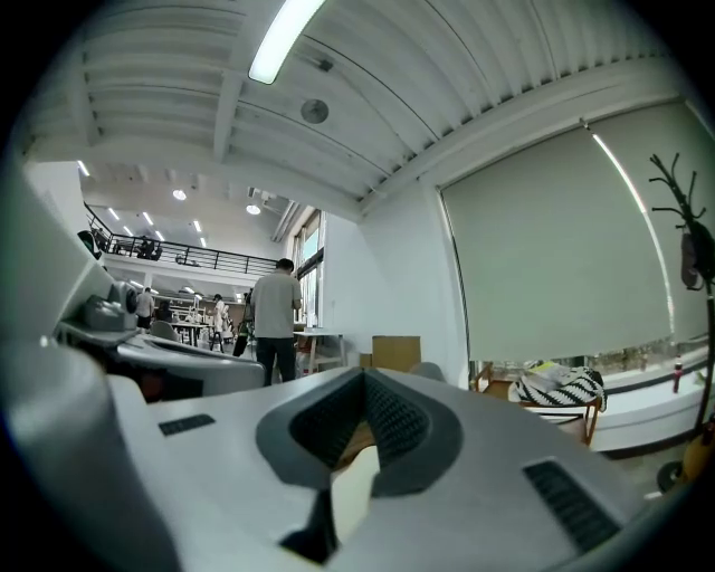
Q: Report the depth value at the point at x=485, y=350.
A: Approx. 116.7 cm.
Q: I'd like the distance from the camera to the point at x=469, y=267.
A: Approx. 137.1 cm.
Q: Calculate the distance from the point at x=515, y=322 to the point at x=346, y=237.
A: Approx. 251.7 cm.
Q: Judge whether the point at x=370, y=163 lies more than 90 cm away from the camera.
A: Yes.
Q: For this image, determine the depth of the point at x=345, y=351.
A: Approx. 201.9 cm.
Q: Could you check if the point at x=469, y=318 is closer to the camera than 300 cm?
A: Yes.
